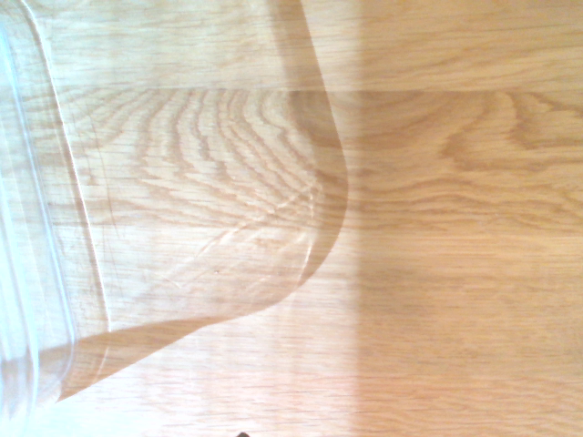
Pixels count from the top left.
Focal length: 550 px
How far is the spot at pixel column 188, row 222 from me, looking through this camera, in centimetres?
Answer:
23.2 cm
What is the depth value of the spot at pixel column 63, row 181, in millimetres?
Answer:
233 mm
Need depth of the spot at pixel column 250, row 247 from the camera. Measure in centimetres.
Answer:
23.1 cm
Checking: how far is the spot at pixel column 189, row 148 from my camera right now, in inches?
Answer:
9.0 in
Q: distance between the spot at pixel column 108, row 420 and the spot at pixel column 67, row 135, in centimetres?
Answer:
12.4 cm
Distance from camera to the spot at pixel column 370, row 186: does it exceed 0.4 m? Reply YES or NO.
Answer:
NO
